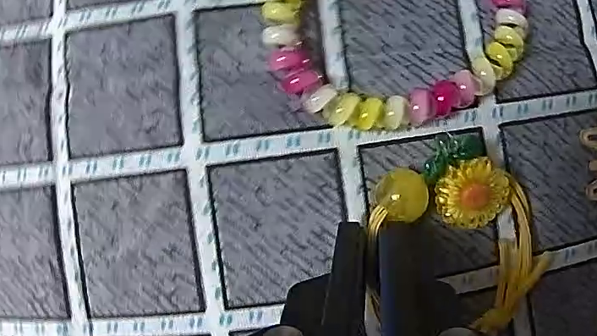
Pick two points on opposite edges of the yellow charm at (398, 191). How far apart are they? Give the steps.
Actual span ≈ 1.4 cm
Edges: (383, 176), (422, 215)
Span in the image = √((422 - 383)² + (215 - 176)²) = 55 px
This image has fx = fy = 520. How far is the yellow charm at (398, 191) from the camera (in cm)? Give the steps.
Distance = focal length · actual span / span in the image = 520 · 1.4 / 55 = 13.2 cm
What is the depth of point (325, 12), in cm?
14.6
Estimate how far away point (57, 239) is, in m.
0.123
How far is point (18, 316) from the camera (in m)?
0.116
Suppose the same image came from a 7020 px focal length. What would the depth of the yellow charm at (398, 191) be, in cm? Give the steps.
Distance = focal length · actual span / span in the image = 7020 · 1.4 / 55 = 178.7 cm
